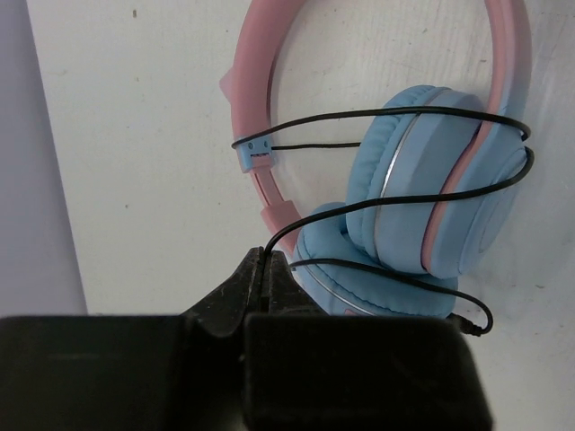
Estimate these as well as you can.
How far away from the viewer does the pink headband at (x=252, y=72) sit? 227 mm
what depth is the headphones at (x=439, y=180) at 132 mm
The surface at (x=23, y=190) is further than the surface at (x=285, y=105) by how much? 241 mm
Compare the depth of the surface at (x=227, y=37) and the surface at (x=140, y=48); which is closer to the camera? the surface at (x=227, y=37)
